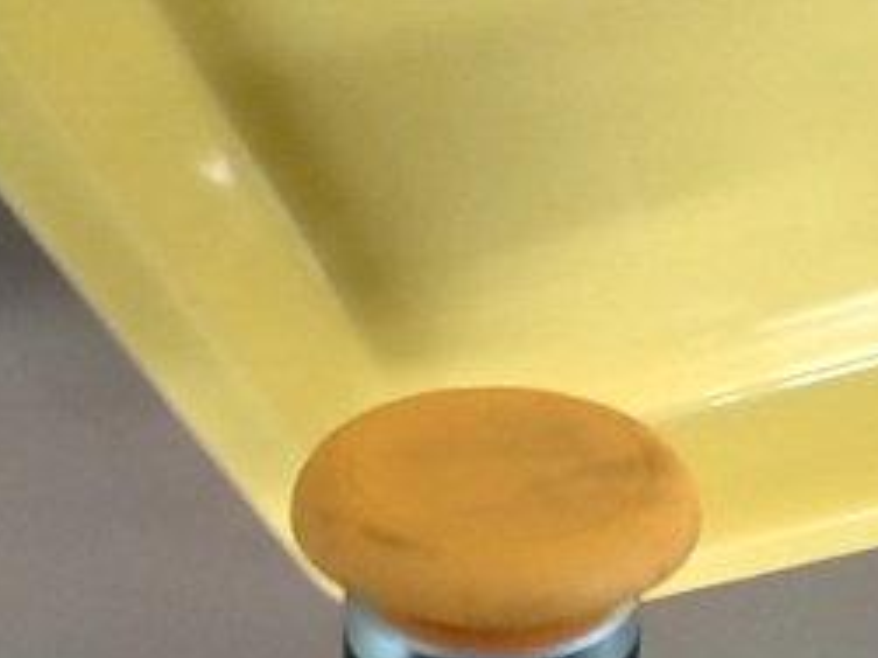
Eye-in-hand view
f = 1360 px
| required jaw opening for the yellow-orange-capped pushbutton at pixel (x=491, y=519) (mm) | 38 |
| camera range to the yellow-orange-capped pushbutton at pixel (x=491, y=519) (mm) | 124 |
